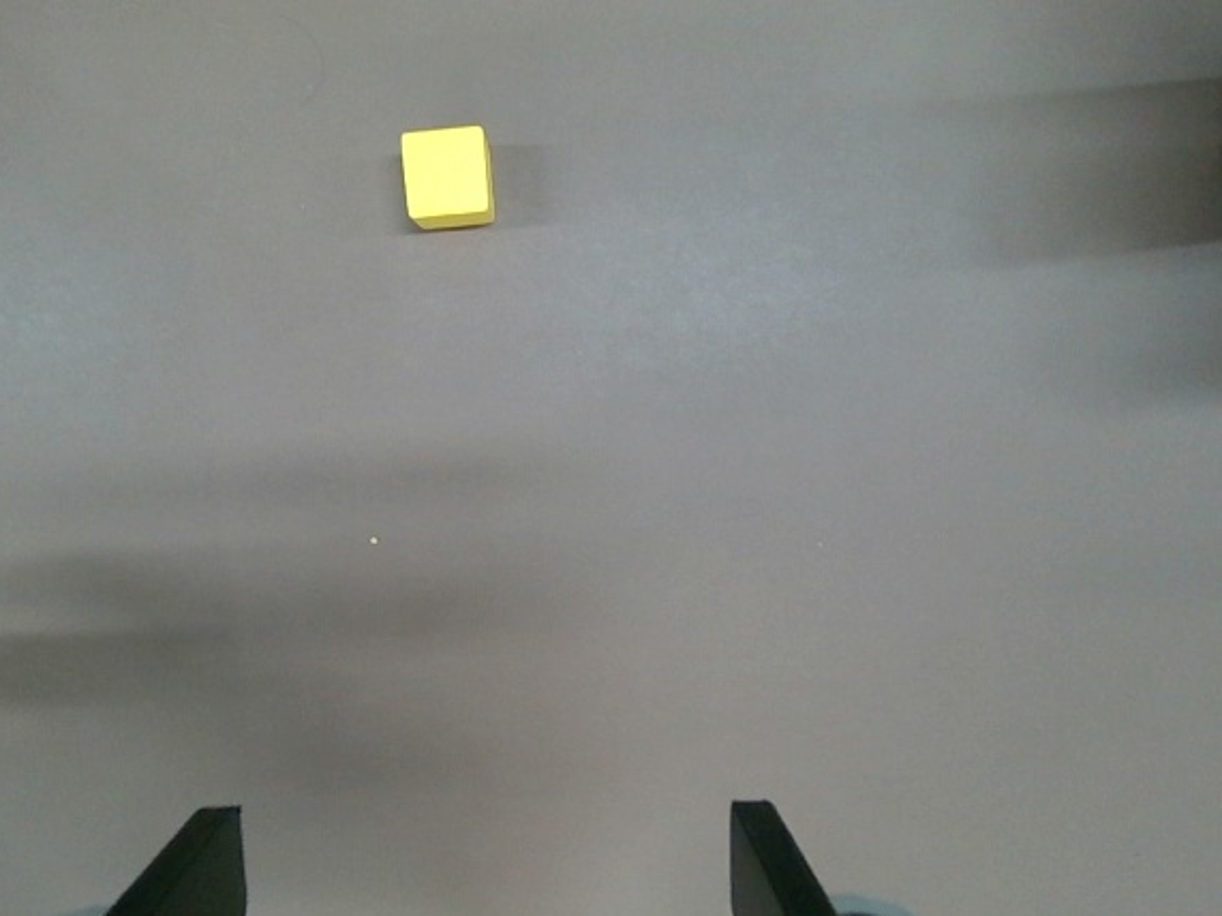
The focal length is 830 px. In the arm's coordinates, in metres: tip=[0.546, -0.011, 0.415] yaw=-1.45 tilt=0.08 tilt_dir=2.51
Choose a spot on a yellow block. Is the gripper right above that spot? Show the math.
Yellow block: pixel (448, 187)
Where the gripper would land: (553, 498)
Error right in the picture: about -0.061 m
Error up in the picture: about 0.197 m
Picture right, in the arm's axes = (cos(yaw), sin(yaw)) = (cos(-1.45), sin(-1.45)) = (0.121, -0.993)
Picture up, in the arm's axes = (-sin(yaw), cos(yaw)) = (0.993, 0.121)
Move = error right * picture right + error up * picture up = -0.061 * (0.121, -0.993) + 0.197 * (0.993, 0.121) = (0.188, 0.084) m
New position = tip + move = (0.546, -0.011) + (0.188, 0.084) = (0.734, 0.073) m
Length of the move = sqrt(0.188^2 + 0.084^2) = 0.206 m
Lined up (within 0.02 m)? 0.206 >= 0.02, so no
